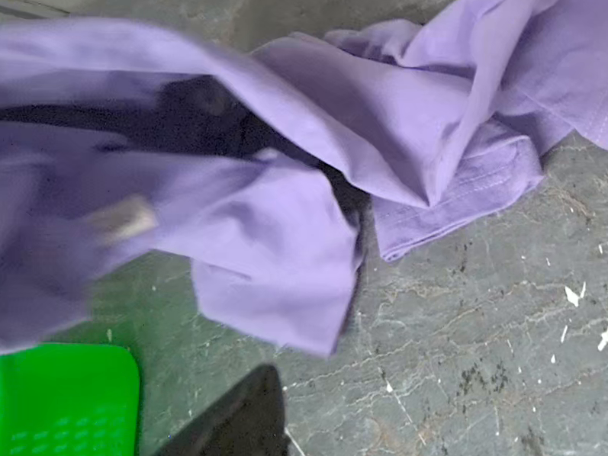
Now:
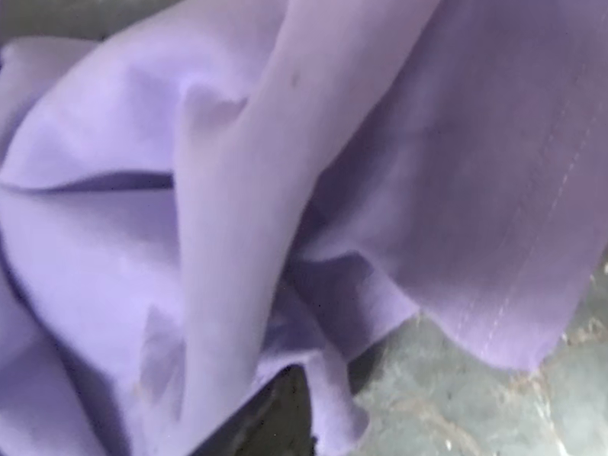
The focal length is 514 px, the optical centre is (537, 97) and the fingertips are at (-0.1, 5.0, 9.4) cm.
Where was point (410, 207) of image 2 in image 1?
[563, 88]
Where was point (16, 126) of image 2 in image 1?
[409, 43]
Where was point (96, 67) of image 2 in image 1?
[442, 22]
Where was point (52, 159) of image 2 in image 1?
[421, 55]
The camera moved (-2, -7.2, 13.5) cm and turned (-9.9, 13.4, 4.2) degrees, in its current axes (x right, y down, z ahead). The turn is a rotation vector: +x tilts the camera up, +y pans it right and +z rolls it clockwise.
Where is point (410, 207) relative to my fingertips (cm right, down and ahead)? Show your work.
In image 1: (563, 88)
Lens distortion: small
With the camera's turn undone = (563, 88) rotated by (9.9, -13.4, -4.2) degrees = (437, -1)
Parallax in y = -1 - 207 = -208 px
Pixels from centre = -1 - 97 = -98 px
Depth = (focal length × move down - pixels from centre × move ahead) / parallax = (514 × (-7.2) - (-98) × 13.5) / (-208) = (-3700.8 - (-1323)) / (-208) = -2377.8 / (-208) = 11.4 cm
Right of the camera = (x - centre x) × depth / focal length = (410 - 537) × 11.4 / 514 = -2.8 cm
Down from the camera = (y - centre y) × depth / focal length = (207 - 97) × 11.4 / 514 = 2.4 cm
From the fingertips = (right, down, depth) - fingertips = (-2.8, 2.4, 11.4) - (-0.1, 5.0, 9.4) = (-2.7, -2.6, 2.0) cm
Between the fingers? no
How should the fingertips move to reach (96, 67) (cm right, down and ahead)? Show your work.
In image 1: (442, 22)
Lens distortion: small
With the camera's turn undone = (442, 22) rotated by (9.9, -13.4, -4.2) degrees = (293, -69)
Parallax in x = 293 - 96 = 197 px
Pixels from centre = 293 - 537 = -244 px
Depth = (focal length × move right - pixels from centre × move ahead) / parallax = (514 × (-2) - (-244) × 13.5) / 197 = (-1028 - (-3294)) / 197 = 2266 / 197 = 11.5 cm
Right of the camera = (x - centre x) × depth / focal length = (96 - 537) × 11.5 / 514 = -9.9 cm
Down from the camera = (y - centre y) × depth / focal length = (67 - 97) × 11.5 / 514 = -0.7 cm
From the fingertips = (right, down, depth) - fingertips = (-9.9, -0.7, 11.5) - (-0.1, 5.0, 9.4) = (-9.8, -5.7, 2.1) cm
Between the fingers? no
